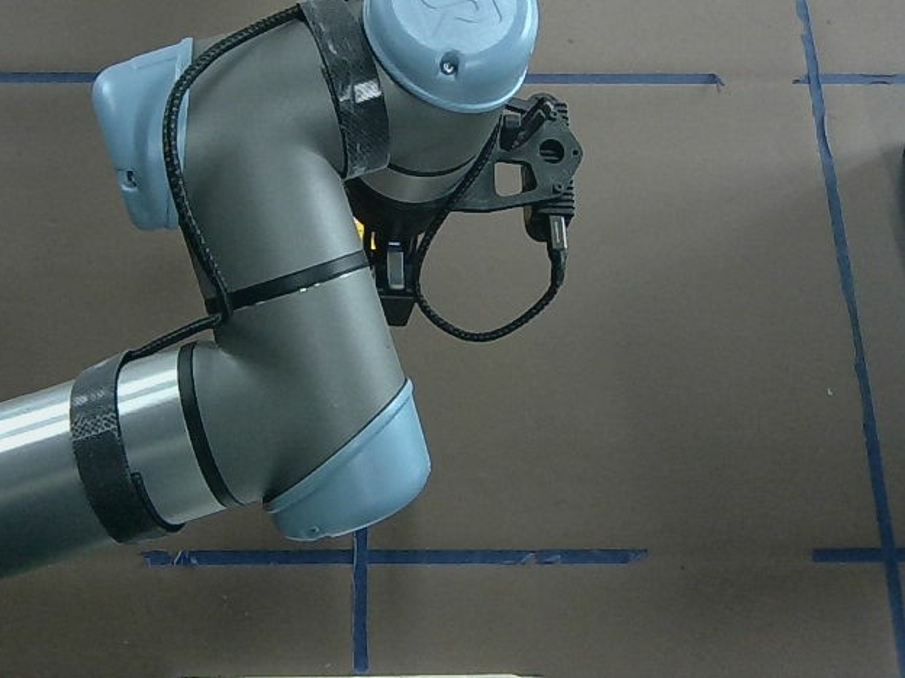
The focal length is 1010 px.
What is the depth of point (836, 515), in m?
0.770
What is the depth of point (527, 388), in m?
0.800
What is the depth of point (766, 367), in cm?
81.5
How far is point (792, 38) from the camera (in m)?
0.916
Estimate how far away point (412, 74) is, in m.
0.427
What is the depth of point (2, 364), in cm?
80.4
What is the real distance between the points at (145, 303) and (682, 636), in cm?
48.2
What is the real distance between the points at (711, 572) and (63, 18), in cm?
71.6
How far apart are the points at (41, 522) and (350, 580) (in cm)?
38.0
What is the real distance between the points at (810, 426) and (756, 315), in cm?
9.5
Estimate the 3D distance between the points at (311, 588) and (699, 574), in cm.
28.9
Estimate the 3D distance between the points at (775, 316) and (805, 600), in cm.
21.5
